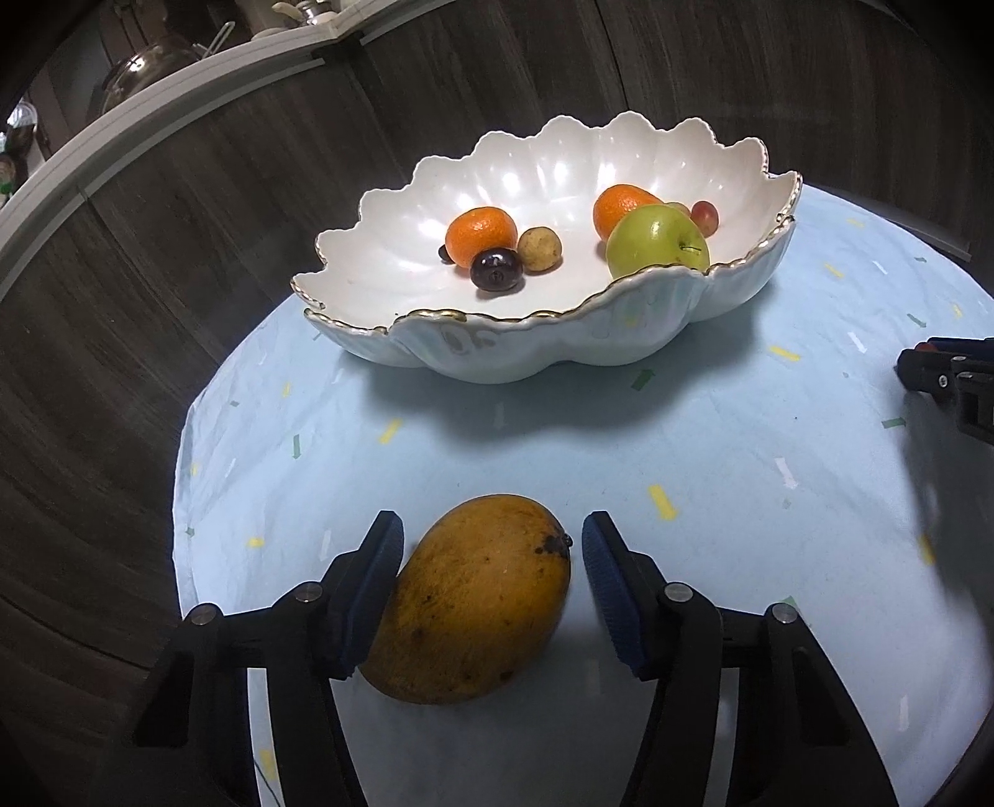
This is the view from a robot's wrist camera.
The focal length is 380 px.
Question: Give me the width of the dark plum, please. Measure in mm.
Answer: 29 millimeters

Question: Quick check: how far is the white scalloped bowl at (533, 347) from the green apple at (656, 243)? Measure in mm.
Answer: 77 millimeters

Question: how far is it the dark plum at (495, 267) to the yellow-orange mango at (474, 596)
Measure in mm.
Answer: 164 millimeters

